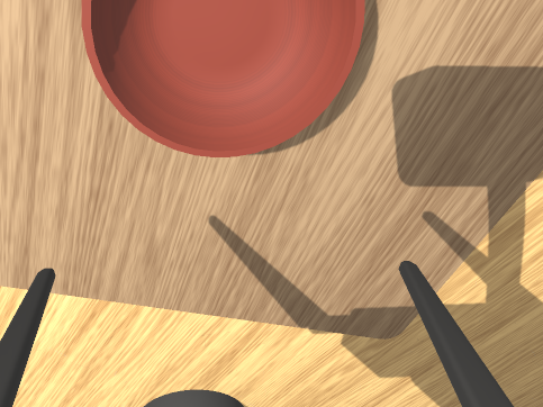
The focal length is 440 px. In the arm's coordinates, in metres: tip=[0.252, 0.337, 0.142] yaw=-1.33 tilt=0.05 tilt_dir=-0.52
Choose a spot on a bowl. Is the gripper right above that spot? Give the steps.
Bowl: at (222, 36)
Where the gripper would land: (216, 156)
Error right in the picture ≈ 0.004 m
Error up in the picture ≈ 0.041 m
Picture right, in the arm's axes = (cos(yaw), sin(yaw)) = (cos(-1.33), sin(-1.33)) = (0.238, -0.971)
Picture up, in the arm's axes = (-sin(yaw), cos(yaw)) = (0.971, 0.238)
Move = error right × picture right + error up × picture up = 0.004 × (0.238, -0.971) + 0.041 × (0.971, 0.238) = (0.041, 0.006) m
Target = tip + move = (0.252, 0.337) + (0.041, 0.006) = (0.293, 0.343) m
Distance to move = √(0.041² + 0.006²) = 0.041 m
Lined up (within 0.02 m)? 0.041 ≥ 0.02, so no
